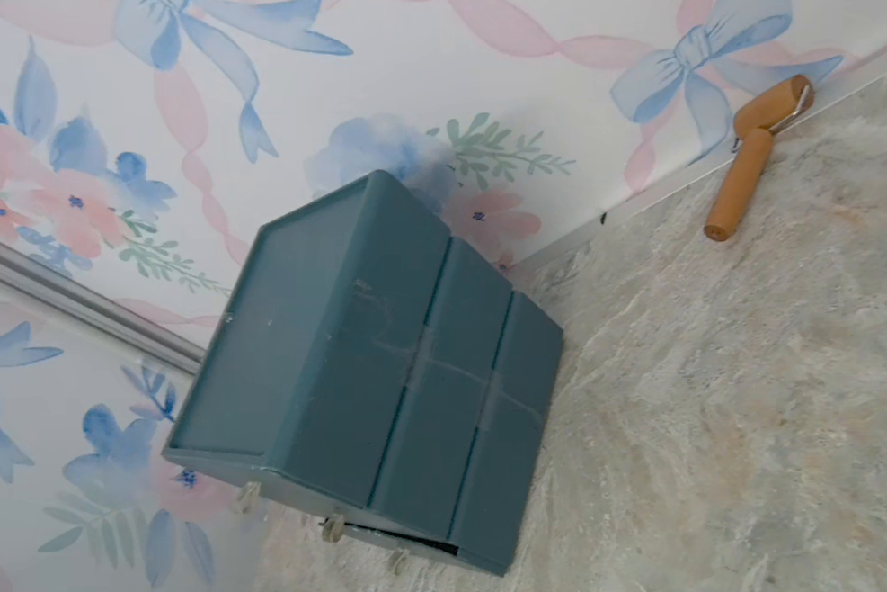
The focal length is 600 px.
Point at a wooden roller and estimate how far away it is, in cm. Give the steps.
Location: (763, 116)
Opposite edges: (708, 218), (792, 77)
Span in pixels = sqrt((792 - 708)^2 + (218 - 77)^2) = 164 px
Actual span ≈ 12.4 cm
Distance = focal length * actual span / span in pixels = 600 * 12.4 / 164 = 45.4 cm
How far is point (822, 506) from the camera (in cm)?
36.5
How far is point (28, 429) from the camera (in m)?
0.671
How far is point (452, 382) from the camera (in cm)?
46.1
